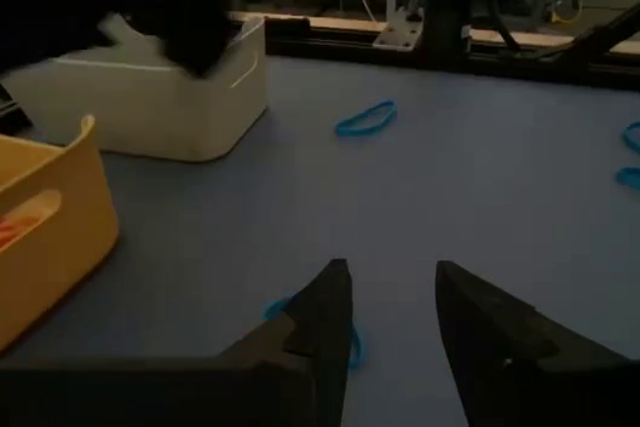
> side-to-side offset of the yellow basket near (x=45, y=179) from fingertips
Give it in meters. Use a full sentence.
The TCP must translate sideways to align with the yellow basket near (x=45, y=179), by 0.163 meters to the left.
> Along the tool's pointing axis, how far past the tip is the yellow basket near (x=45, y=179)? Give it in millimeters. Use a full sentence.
The approach depth from the fingertips to the yellow basket near (x=45, y=179) is about 84 millimeters.
